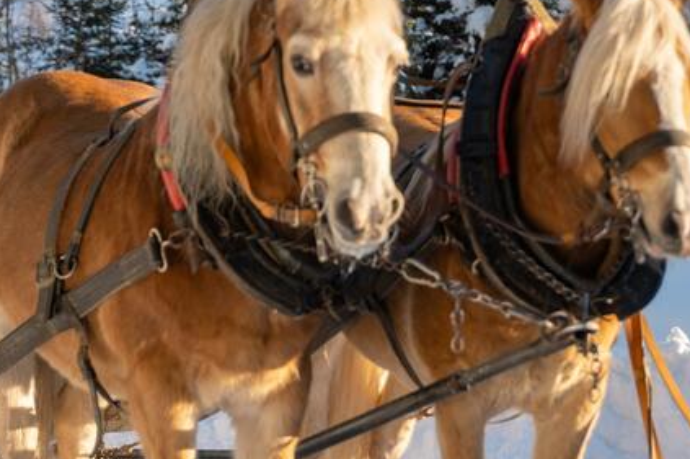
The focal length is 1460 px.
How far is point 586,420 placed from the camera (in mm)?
3926

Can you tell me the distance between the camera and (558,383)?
3.83m

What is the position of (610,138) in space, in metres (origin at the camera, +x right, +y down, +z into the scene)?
(0.60, -0.21, 3.32)

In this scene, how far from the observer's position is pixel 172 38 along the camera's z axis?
17642mm

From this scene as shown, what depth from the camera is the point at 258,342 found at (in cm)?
385

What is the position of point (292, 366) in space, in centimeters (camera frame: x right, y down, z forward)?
(-14, 37, 391)

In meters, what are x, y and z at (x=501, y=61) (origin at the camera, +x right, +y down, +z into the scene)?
(0.40, -0.43, 3.77)

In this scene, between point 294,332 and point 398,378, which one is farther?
point 398,378

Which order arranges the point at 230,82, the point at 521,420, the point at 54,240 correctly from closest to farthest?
the point at 230,82
the point at 54,240
the point at 521,420

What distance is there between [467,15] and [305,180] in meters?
11.4

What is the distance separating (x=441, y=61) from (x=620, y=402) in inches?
329

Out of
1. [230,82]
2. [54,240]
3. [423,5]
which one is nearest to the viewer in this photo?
[230,82]

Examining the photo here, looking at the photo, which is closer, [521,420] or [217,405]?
[217,405]

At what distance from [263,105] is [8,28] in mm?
16630

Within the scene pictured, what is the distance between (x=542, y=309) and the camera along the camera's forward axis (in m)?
3.67

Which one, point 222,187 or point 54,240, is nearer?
point 222,187

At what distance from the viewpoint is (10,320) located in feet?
16.3

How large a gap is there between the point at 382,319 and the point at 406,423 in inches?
51.3

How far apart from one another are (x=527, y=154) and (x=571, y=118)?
31 centimetres

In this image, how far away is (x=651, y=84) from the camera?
10.7ft

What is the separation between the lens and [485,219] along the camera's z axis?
3.71 m

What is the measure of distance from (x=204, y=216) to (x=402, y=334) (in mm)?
726

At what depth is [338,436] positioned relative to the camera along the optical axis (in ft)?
13.7
